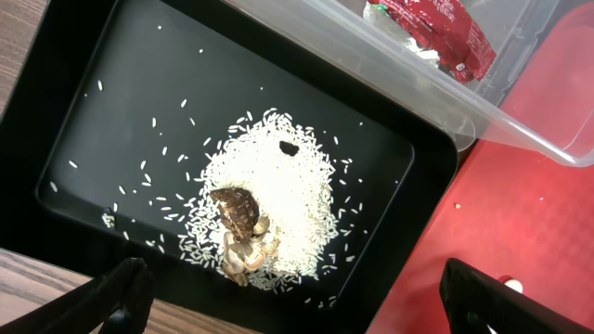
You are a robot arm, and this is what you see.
- Range to point [316, 90]? Roughly is fine.
- 23 cm
- Give the depth of the black tray near [94, 111] relative to the camera. Roughly is fine.
- 20 cm
- Depth estimate for point [290, 195], please. Roughly is fine.
- 23 cm
- For this photo, is point [159, 309] or point [86, 112] closer to the camera?
- point [86, 112]
- how far away is point [24, 102] from the camera in this shot
Roughly is fine.
- 17 cm
